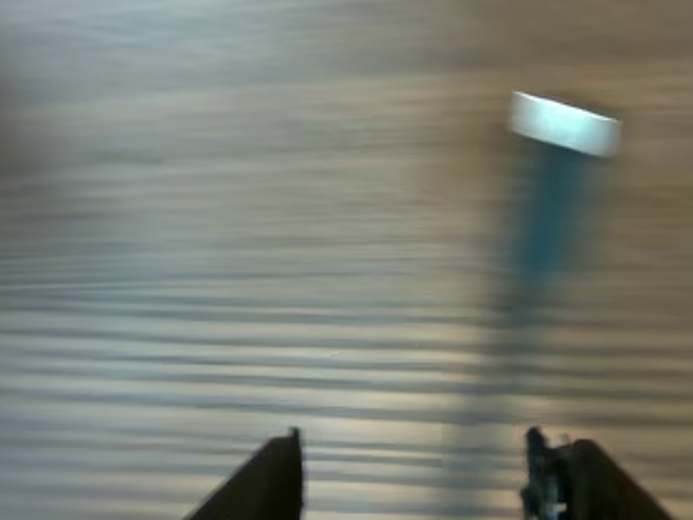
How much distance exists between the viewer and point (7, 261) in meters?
0.161

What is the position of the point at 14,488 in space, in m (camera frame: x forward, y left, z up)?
(0.198, 0.084, -0.058)

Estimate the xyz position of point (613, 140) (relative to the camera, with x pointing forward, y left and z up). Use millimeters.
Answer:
(111, -44, 20)

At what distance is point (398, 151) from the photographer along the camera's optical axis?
0.123 metres

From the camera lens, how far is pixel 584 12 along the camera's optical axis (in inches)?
4.07

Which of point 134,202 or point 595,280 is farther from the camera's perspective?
point 134,202

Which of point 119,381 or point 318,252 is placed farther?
point 119,381

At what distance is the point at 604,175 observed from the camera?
11.4 centimetres

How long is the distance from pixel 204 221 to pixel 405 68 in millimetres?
51

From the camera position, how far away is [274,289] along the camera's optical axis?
0.474 ft

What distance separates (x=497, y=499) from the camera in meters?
0.153

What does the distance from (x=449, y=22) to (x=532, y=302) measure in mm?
53

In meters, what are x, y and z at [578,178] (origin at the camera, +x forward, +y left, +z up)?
(0.116, -0.039, 0.014)

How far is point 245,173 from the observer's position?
134 millimetres

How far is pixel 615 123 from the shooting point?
11.0 cm

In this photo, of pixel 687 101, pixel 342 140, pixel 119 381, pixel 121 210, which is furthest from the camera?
pixel 119 381

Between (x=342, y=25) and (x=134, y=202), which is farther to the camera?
(x=134, y=202)

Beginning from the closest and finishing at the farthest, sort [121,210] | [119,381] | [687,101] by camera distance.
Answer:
[687,101] → [121,210] → [119,381]

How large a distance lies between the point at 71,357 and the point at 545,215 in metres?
0.111

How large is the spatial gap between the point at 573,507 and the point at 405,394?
0.205 ft

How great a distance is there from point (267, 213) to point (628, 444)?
0.084 metres

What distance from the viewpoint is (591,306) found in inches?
4.96
